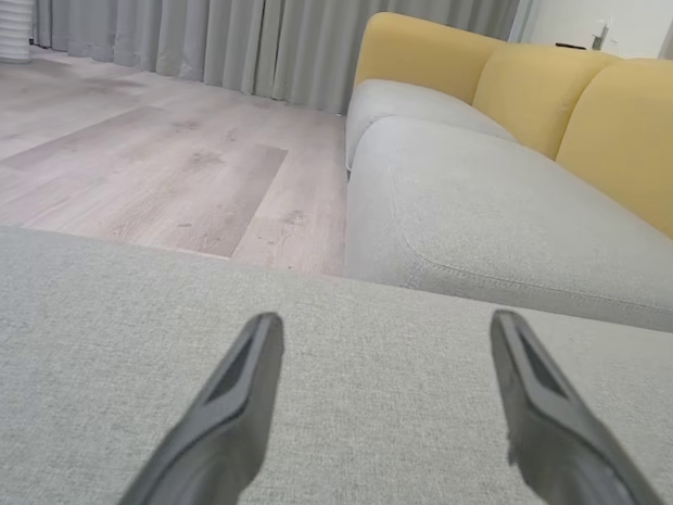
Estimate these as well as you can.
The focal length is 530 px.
Operator: Give the depth of the spot at pixel (429, 65) relative to the camera.
Robot: roughly 2.72 metres
Operator: How far away does the spot at pixel (310, 238) sit from the point where this was shot?
Robot: roughly 1.50 metres
Operator: Which of the spot at pixel (382, 2) and the spot at pixel (20, 172) is at the greater distance from the camera?
Robot: the spot at pixel (382, 2)
Operator: Distance from camera: which is greater, the spot at pixel (54, 267) or the spot at pixel (150, 111)?
Robot: the spot at pixel (150, 111)
Operator: Is the camera more than 8 metres away from the spot at pixel (99, 53)? True or false?
Robot: false
